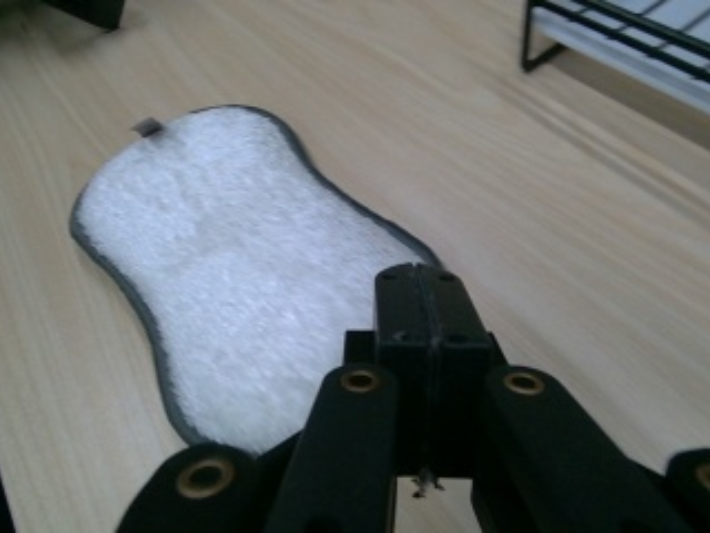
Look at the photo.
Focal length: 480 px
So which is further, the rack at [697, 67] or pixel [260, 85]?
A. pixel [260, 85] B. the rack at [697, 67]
A
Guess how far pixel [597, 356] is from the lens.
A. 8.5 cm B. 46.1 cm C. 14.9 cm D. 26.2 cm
C
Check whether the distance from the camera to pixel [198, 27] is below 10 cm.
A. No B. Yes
A
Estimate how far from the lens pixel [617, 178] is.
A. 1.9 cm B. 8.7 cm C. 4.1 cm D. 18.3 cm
D
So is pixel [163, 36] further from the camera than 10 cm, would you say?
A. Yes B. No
A
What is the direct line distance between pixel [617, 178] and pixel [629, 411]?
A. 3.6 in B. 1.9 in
A
